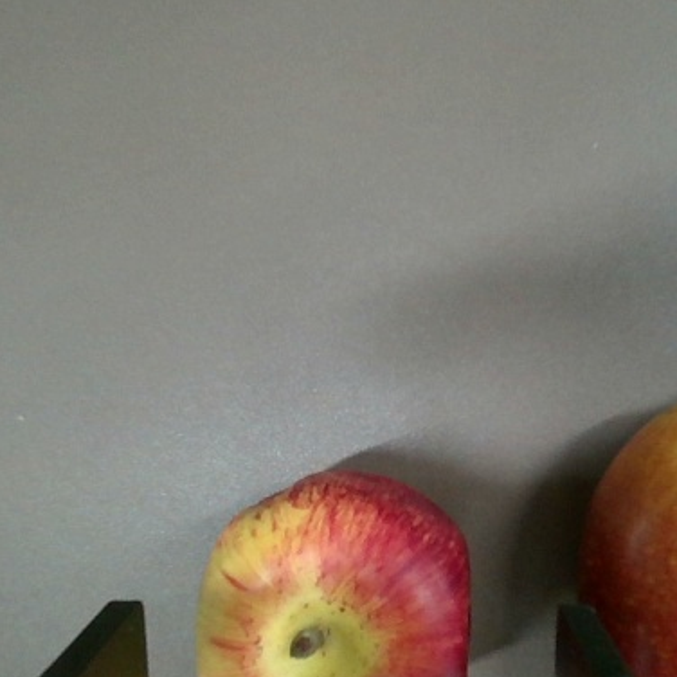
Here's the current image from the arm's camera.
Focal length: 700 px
Operator: In the wrist camera image, what side-to-side and up-down translation aligns the tool tip with the apple located at x=335, y=587? Answer in inches.
Robot: Left: 0.1 in and up: 0.7 in.
